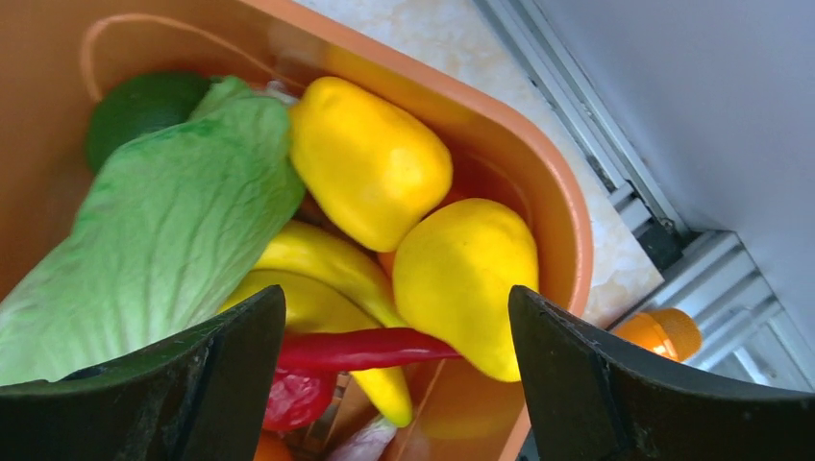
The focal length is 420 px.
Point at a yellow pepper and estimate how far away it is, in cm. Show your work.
Position in the image: (372, 162)
Opposite edges: (318, 202), (405, 111)
Span in the image = sqrt((405 - 318)**2 + (202 - 111)**2) = 126 px
Real span ~ 6.3 cm
Depth = focal length * real span / span in the image = 420 * 6.3 / 126 = 21.0 cm
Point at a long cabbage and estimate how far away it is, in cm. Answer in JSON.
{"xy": [196, 194], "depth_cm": 17.4}
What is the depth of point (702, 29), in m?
0.247
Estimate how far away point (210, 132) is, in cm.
17.2
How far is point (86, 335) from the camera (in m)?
0.170
